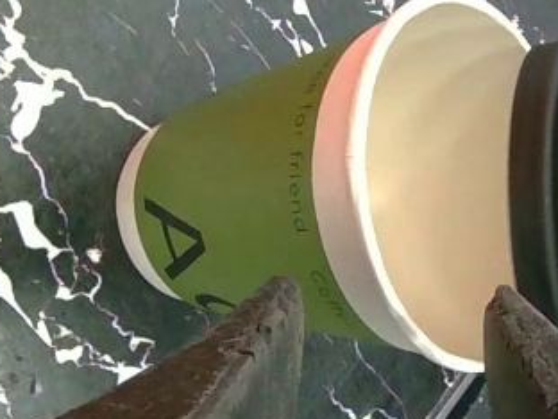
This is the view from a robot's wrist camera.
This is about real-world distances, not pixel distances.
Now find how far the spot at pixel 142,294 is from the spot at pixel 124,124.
5.1 cm.
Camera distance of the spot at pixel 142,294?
24.2 cm.
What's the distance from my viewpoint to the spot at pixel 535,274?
14.9 cm.
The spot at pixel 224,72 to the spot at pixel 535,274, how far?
14.9 cm.
